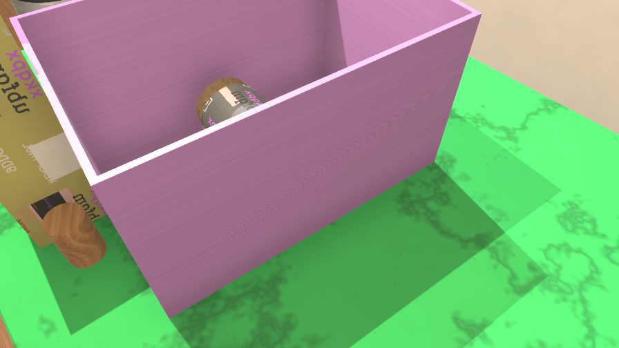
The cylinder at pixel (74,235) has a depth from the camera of 35.5 cm.
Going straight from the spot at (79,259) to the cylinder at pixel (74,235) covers 3.3 cm.
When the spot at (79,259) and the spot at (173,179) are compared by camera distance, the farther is the spot at (79,259).
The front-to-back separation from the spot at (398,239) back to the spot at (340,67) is 12.4 cm.
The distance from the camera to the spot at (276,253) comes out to 39.3 cm.
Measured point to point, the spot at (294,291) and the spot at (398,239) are 10.7 cm apart.
